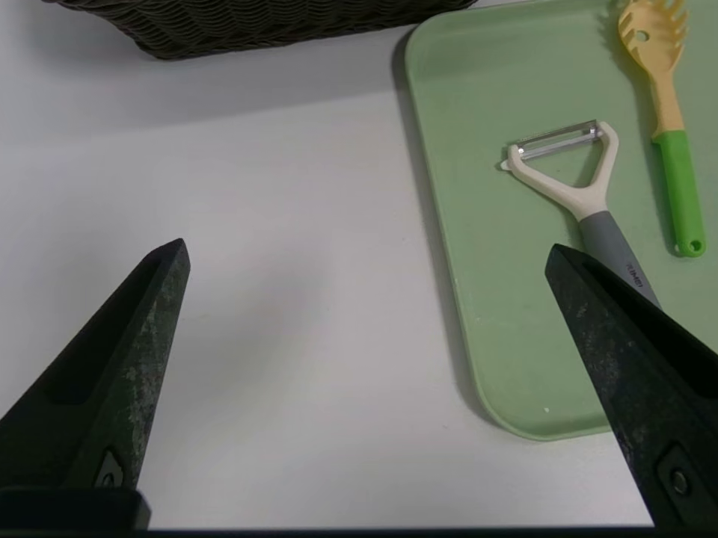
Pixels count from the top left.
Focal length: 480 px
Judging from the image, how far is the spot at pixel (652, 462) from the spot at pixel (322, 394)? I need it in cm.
19.8cm

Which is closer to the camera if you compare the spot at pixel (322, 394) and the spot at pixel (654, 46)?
the spot at pixel (322, 394)

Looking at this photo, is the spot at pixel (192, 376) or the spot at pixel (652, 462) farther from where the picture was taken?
the spot at pixel (192, 376)

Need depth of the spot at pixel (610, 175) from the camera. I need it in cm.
29.4cm

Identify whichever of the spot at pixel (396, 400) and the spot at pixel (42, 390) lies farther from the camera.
the spot at pixel (396, 400)

